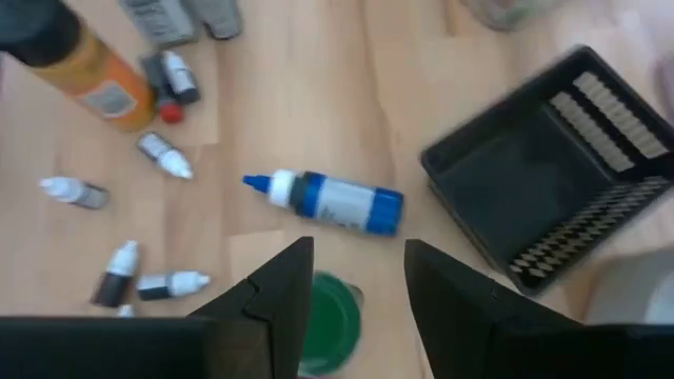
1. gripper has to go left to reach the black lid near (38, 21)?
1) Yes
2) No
1
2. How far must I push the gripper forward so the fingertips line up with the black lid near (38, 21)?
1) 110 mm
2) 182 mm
1
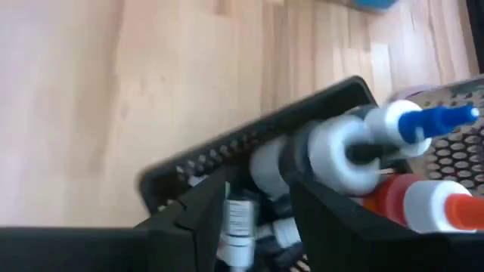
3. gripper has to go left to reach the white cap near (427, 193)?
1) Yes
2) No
2
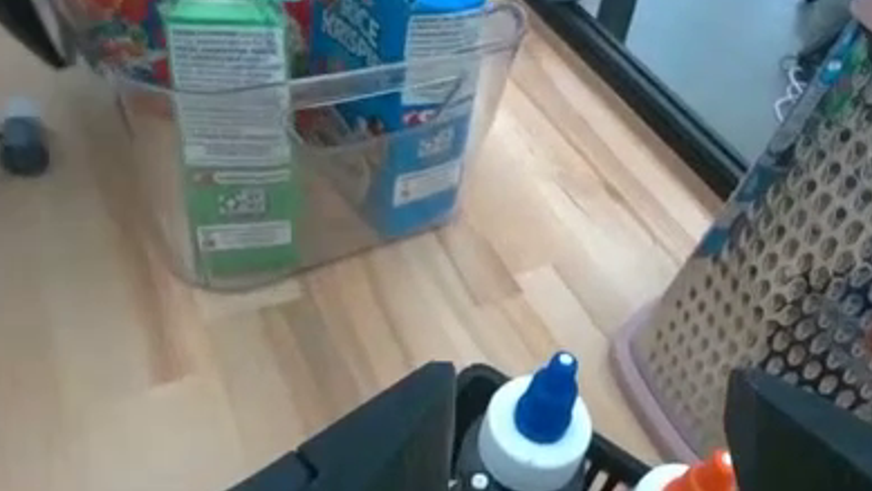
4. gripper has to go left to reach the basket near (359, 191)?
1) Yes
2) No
1
